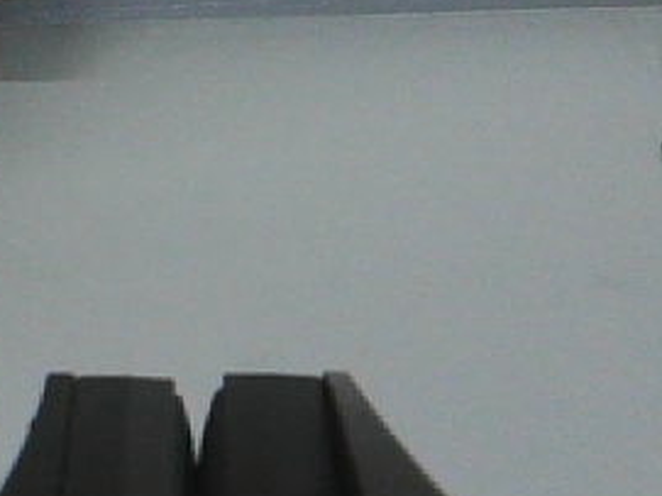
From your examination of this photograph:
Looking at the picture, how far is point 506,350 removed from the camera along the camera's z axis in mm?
1534

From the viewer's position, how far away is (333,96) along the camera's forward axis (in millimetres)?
2036

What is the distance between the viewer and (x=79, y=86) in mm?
2032

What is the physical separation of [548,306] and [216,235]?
453 mm

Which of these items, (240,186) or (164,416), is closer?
(164,416)

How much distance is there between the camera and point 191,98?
201.4cm

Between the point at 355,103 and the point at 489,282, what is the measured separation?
495 mm

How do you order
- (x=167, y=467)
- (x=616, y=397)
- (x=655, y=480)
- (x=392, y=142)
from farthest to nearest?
(x=392, y=142) > (x=616, y=397) > (x=655, y=480) > (x=167, y=467)

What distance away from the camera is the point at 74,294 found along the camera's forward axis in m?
1.580

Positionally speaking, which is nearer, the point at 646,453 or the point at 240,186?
the point at 646,453

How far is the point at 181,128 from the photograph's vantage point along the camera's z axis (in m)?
1.932

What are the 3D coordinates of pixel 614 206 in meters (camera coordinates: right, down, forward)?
(0.402, -0.062, 1.801)

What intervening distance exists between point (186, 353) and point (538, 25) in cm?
109.4

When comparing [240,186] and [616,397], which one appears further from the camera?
[240,186]

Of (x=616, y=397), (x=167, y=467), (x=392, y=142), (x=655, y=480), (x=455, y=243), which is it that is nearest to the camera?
(x=167, y=467)

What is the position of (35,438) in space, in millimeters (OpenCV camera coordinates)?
(-32, 21, 130)

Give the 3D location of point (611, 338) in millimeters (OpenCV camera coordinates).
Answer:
(342, 109, 1566)

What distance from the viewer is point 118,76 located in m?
2.068

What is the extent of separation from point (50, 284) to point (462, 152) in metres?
0.680

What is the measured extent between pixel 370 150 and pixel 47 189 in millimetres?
501

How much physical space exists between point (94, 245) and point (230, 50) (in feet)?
2.031

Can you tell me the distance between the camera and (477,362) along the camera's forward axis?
1.515m

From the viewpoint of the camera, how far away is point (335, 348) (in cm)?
152.2
